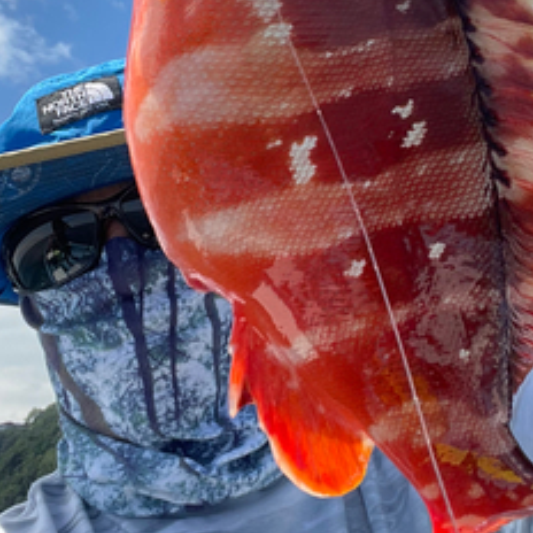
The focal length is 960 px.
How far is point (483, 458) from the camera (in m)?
0.438
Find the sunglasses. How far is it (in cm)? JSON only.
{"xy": [70, 240], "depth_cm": 75.6}
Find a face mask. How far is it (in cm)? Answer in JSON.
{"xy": [145, 387], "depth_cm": 72.8}
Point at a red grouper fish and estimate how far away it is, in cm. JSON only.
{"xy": [334, 93], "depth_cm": 41.3}
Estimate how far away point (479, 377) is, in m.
0.444
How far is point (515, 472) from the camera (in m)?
0.435
